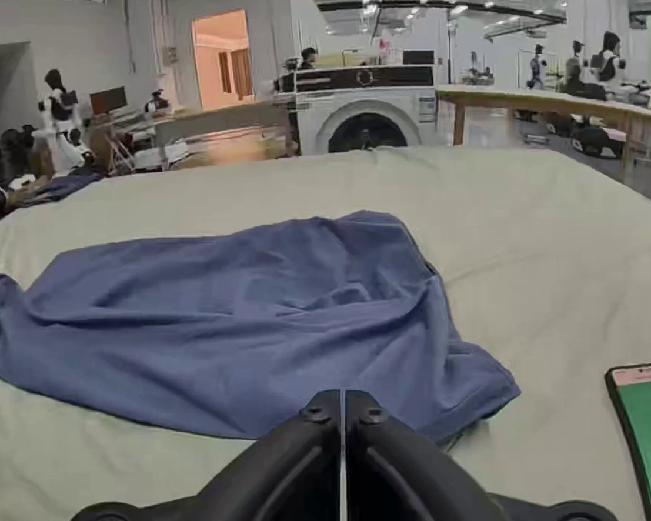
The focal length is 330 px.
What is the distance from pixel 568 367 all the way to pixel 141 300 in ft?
1.51

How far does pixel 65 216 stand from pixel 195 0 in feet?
21.30

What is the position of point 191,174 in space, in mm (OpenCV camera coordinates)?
(-416, -262, 961)

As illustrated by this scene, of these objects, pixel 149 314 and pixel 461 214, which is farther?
pixel 461 214

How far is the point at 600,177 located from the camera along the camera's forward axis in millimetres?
662

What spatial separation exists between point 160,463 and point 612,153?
4534 millimetres

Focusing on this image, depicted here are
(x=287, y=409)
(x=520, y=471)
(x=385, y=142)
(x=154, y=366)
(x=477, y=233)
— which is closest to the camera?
(x=520, y=471)

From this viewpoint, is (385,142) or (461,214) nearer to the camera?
(461,214)

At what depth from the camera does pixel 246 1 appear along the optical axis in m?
4.80

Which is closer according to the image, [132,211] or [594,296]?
[594,296]

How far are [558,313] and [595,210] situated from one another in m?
0.36

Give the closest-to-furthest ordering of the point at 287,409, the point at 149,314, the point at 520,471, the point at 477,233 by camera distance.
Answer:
the point at 520,471 < the point at 287,409 < the point at 149,314 < the point at 477,233

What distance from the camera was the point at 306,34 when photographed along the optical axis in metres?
5.97

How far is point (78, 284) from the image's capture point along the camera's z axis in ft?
1.33

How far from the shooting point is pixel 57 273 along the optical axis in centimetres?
44.1

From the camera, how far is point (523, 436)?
19.2cm

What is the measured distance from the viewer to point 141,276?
1.318 ft

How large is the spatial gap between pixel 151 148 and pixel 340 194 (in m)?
3.85

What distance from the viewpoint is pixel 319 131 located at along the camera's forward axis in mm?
1350

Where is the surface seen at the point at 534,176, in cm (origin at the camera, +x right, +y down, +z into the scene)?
(48.9, -19.3, 66.5)

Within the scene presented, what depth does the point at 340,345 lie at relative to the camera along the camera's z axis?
276mm

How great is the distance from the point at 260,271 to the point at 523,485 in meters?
0.34

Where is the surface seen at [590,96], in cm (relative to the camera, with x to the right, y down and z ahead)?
(156.5, -96.2, 140.5)
